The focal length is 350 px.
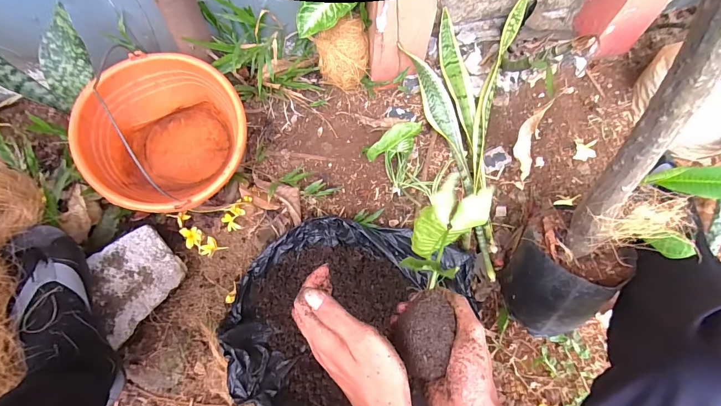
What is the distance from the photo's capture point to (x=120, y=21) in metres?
0.62

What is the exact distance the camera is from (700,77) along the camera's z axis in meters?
0.32

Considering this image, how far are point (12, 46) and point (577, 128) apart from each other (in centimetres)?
111.5

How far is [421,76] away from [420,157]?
0.16m

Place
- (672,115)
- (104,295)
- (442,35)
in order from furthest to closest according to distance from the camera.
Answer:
(442,35) → (104,295) → (672,115)

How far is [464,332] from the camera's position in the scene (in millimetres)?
318

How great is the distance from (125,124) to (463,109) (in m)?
0.64

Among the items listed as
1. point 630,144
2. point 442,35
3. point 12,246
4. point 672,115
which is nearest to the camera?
point 672,115

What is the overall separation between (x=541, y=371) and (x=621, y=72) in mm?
685

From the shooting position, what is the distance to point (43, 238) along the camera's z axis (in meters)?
0.49

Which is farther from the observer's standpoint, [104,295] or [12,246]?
[104,295]

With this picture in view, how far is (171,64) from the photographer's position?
57.1 centimetres

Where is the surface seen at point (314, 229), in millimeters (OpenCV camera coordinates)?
(-86, 49, 649)

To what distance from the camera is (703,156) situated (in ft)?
2.36

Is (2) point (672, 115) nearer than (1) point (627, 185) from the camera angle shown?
Yes

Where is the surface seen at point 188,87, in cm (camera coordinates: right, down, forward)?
(-30.6, -20.5, 62.3)

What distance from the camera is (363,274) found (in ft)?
2.04

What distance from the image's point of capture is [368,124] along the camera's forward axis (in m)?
0.73

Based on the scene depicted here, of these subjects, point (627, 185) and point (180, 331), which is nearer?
point (627, 185)

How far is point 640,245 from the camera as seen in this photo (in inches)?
19.29

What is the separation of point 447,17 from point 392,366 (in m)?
0.70

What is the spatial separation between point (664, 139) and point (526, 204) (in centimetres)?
31.1

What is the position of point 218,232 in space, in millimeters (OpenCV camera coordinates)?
(-265, 54, 655)
